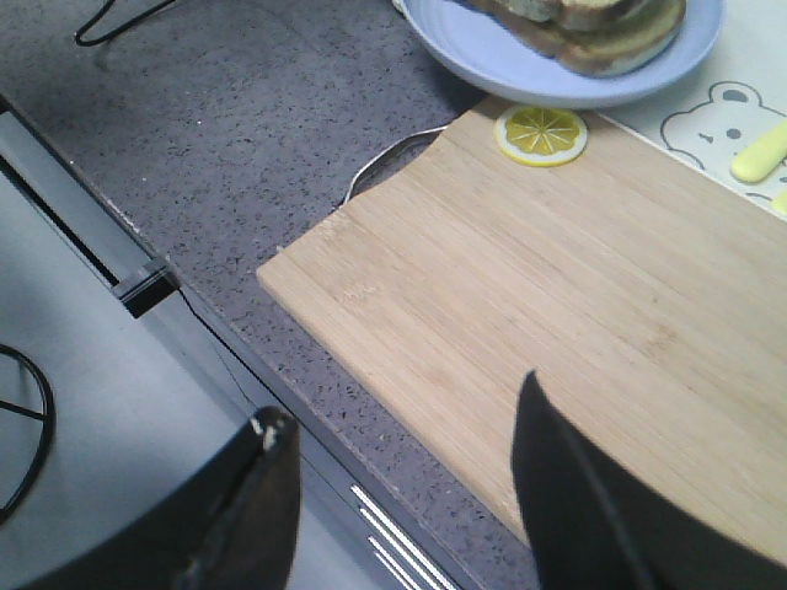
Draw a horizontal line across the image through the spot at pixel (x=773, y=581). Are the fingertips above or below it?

above

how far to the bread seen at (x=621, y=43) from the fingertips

~37.1 cm

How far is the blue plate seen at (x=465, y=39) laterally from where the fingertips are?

4.9 cm to the right

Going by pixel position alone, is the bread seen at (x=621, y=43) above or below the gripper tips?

above

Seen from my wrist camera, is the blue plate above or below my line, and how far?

8.0 cm up

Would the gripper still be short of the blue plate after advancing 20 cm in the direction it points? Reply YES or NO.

YES

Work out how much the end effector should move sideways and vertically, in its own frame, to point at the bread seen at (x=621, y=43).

14.6 cm to the right, 7.6 cm up

